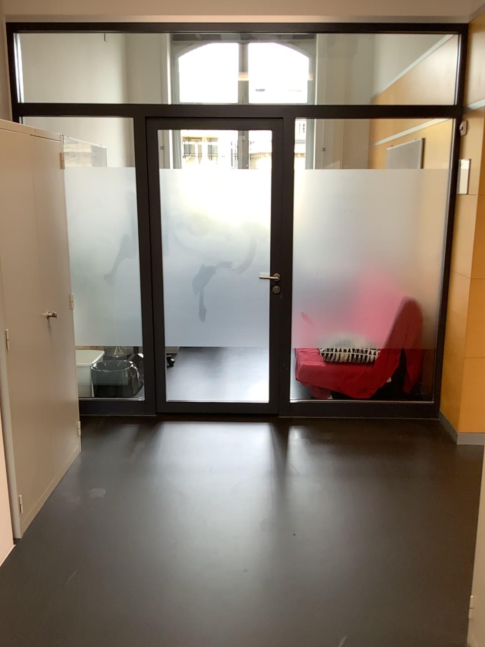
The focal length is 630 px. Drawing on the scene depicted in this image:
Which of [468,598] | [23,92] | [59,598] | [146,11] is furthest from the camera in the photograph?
[23,92]

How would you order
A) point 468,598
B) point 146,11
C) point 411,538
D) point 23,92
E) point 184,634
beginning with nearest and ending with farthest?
point 468,598 → point 184,634 → point 411,538 → point 146,11 → point 23,92

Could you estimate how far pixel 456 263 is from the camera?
13.9 ft

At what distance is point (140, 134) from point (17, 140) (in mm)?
1476

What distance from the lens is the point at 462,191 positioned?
164 inches

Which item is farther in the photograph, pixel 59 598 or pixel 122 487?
pixel 122 487

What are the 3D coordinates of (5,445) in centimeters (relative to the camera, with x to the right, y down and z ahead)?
(-102, 52, 274)

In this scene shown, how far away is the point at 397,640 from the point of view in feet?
7.51

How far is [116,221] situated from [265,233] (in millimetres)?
1030

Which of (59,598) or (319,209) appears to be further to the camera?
(319,209)

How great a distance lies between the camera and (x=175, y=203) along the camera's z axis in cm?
433

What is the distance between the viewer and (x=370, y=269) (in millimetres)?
4356

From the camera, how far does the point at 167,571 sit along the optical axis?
107 inches

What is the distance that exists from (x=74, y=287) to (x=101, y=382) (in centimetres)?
76

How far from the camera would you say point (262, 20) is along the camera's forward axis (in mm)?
4066

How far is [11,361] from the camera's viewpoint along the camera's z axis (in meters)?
2.83

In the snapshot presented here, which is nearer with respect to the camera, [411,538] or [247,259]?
[411,538]

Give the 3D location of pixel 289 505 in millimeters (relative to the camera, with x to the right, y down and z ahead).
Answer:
(245, 948, 3287)

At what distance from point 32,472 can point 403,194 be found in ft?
9.42

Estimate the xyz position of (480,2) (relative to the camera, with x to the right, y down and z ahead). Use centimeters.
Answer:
(147, -198, 389)

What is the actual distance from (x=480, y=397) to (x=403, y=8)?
99.2 inches

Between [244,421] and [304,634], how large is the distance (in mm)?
2160

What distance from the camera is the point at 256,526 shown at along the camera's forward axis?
3085mm
